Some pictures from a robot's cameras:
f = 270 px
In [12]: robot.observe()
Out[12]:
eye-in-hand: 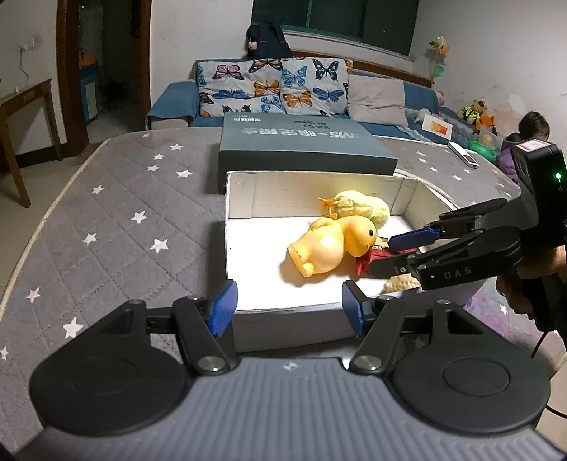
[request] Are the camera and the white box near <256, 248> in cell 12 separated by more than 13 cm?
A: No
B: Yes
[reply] B
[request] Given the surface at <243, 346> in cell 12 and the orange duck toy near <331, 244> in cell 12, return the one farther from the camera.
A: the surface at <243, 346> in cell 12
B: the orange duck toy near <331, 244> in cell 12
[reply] B
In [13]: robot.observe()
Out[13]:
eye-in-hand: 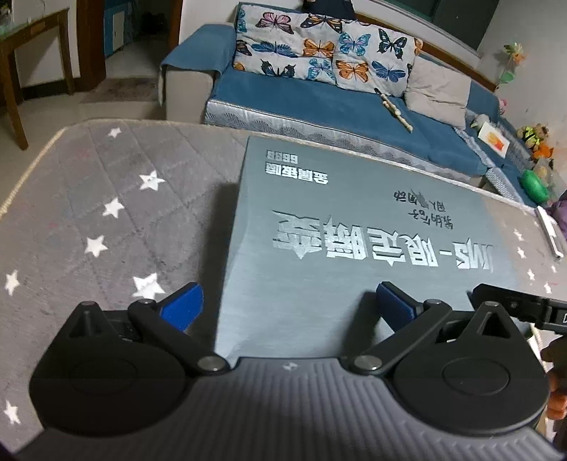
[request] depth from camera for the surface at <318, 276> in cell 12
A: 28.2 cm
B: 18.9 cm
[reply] A
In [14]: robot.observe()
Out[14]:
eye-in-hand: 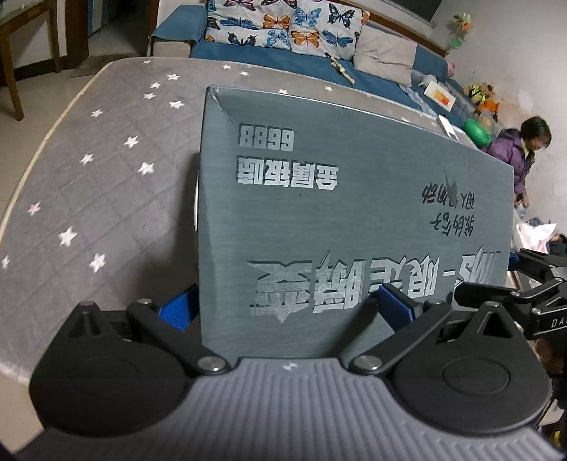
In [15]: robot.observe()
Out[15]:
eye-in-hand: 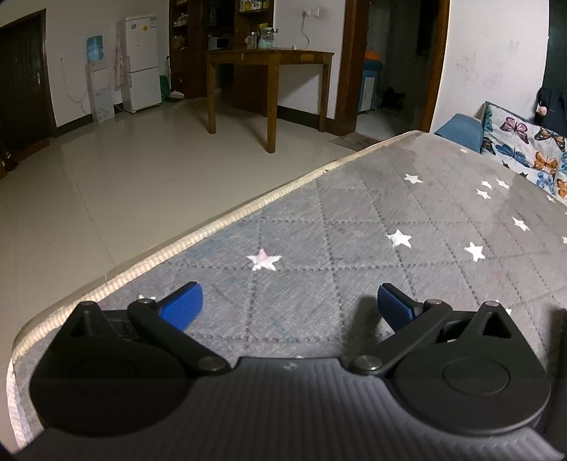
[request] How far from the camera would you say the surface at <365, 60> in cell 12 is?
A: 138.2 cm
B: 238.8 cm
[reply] B
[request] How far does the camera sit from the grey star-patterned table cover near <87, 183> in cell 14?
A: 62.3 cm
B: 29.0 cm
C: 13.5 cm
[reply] B
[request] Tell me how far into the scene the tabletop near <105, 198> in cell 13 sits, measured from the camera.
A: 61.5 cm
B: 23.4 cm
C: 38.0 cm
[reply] B
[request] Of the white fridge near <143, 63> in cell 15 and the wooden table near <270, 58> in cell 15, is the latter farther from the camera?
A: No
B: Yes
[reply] A
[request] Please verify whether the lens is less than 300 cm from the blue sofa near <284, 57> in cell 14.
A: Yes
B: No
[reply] A
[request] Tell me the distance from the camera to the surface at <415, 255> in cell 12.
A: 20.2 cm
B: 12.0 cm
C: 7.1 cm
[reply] A
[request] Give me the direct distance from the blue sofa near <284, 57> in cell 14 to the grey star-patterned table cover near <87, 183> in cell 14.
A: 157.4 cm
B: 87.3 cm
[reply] A
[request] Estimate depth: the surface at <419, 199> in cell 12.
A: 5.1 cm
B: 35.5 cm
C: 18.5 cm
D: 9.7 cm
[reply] B
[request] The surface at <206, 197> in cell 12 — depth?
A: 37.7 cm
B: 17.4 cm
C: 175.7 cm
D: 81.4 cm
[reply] A
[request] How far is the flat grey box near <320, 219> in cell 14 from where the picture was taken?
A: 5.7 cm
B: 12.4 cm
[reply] B
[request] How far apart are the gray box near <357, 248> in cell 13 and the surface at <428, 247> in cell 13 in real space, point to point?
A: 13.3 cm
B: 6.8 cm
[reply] B
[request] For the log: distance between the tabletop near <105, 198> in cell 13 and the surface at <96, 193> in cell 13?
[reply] 1.5 cm
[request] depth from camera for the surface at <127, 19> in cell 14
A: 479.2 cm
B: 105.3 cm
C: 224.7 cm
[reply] C
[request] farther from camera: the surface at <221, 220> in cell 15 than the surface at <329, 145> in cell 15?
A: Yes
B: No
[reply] B
